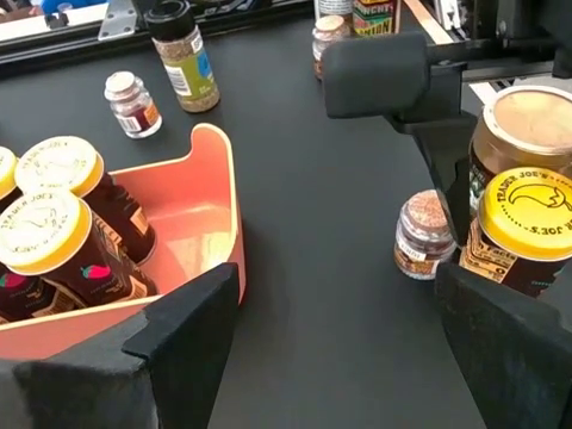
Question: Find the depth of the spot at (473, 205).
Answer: 234 millimetres.

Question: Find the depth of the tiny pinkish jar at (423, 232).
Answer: 239 millimetres.

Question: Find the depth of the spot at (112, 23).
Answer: 552 millimetres.

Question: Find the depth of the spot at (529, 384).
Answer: 67 millimetres.

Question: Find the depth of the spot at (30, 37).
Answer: 583 millimetres.

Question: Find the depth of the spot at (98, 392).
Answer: 48 millimetres.

